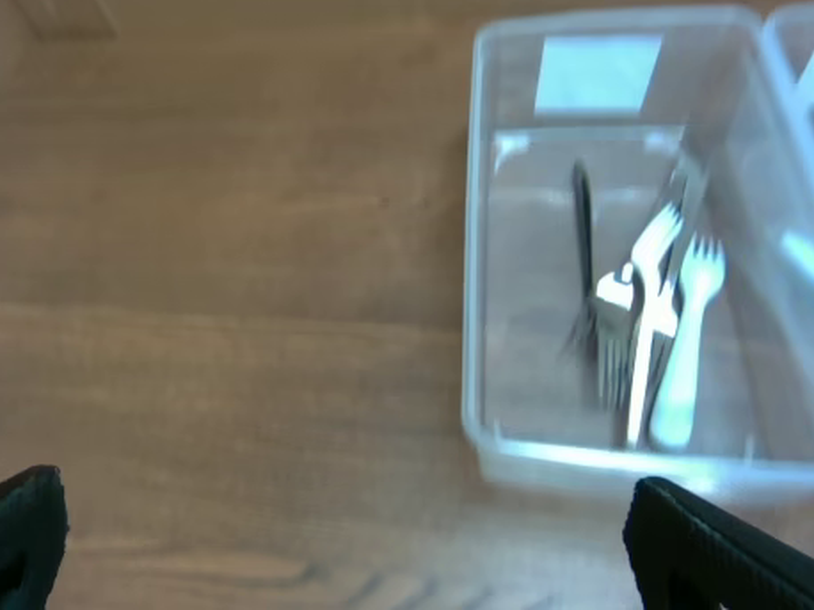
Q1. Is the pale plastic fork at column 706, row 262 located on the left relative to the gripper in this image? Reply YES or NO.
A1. NO.

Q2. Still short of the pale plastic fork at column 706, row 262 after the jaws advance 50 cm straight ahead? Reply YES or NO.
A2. NO.

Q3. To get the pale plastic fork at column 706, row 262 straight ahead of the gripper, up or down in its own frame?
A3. Down.

